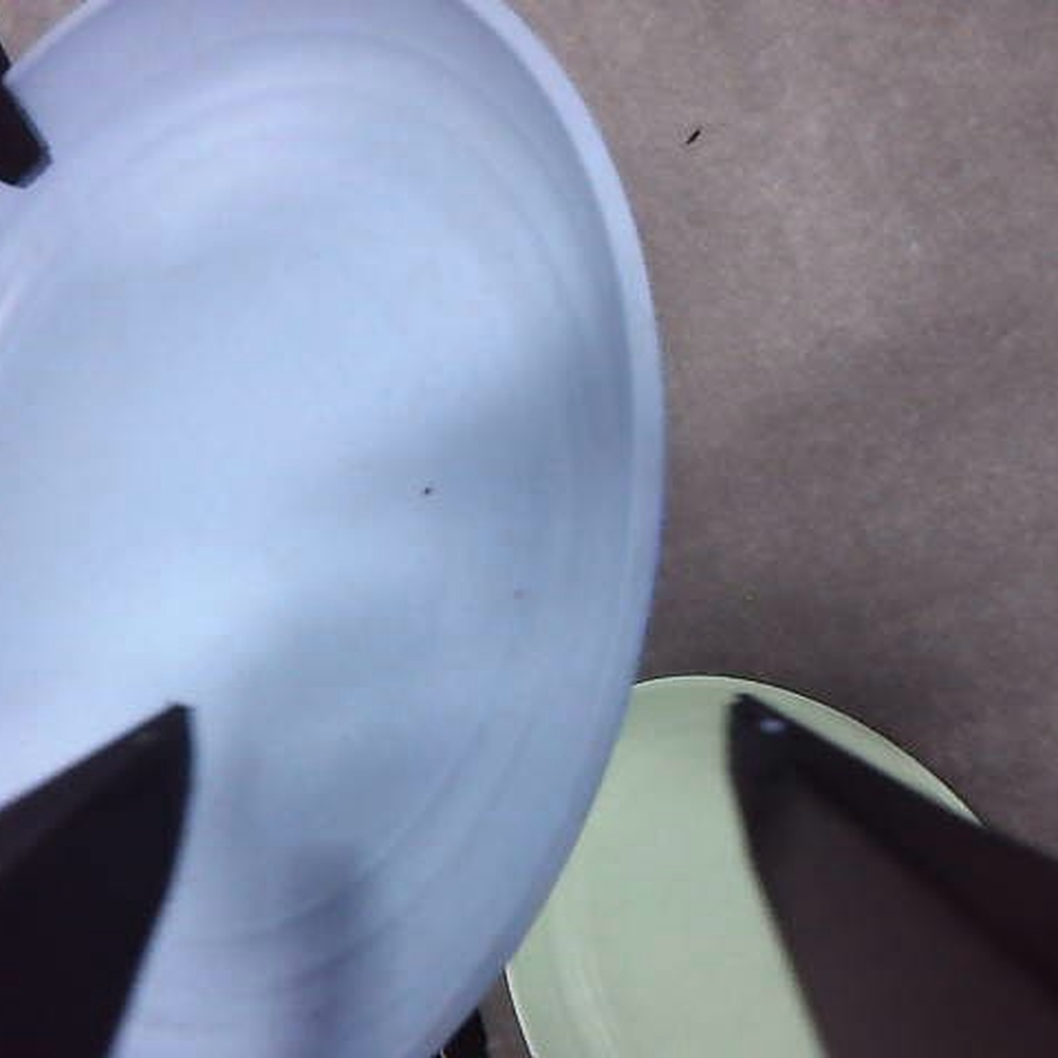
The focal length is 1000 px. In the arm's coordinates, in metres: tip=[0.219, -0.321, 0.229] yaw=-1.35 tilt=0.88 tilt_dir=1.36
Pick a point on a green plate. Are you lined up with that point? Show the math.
Green plate: pixel (664, 882)
Where the gripper would land, going straight down: (478, 728)
Error right in the picture ≈ -0.119 m (measured in the arm's xy plane; from this camera angle, the point appears right of the landing spot)
Error up in the picture ≈ -0.106 m
Picture right, in the arm's axes = (cos(yaw), sin(yaw)) = (cos(-1.35), sin(-1.35)) = (0.219, -0.976)
Picture up, in the arm's axes = (-sin(yaw), cos(yaw)) = (0.976, 0.219)
Move = error right · picture right + error up · picture up = -0.119 · (0.219, -0.976) + (-0.106) · (0.976, 0.219) = (-0.130, 0.093) m
Target = tip + move = (0.219, -0.321) + (-0.130, 0.093) = (0.089, -0.228) m
Length of the move = √((-0.130)² + 0.093²) = 0.160 m
Lined up (within 0.02 m)? 0.160 ≥ 0.02, so no
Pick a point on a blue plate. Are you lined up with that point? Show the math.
Blue plate: pixel (221, 505)
Where the gripper would land, going straight down: (478, 728)
Error right in the picture ≈ -0.055 m
Error up in the picture ≈ 0.031 m
Picture right, in the arm's axes = (cos(yaw), sin(yaw)) = (cos(-1.35), sin(-1.35)) = (0.219, -0.976)
Picture up, in the arm's axes = (-sin(yaw), cos(yaw)) = (0.976, 0.219)
Move = error right · picture right + error up · picture up = -0.055 · (0.219, -0.976) + 0.031 · (0.976, 0.219) = (0.018, 0.060) m
Target = tip + move = (0.219, -0.321) + (0.018, 0.060) = (0.237, -0.261) m
Length of the move = √(0.018² + 0.060²) = 0.063 m
Lined up (within 0.02 m)? 0.063 ≥ 0.02, so no
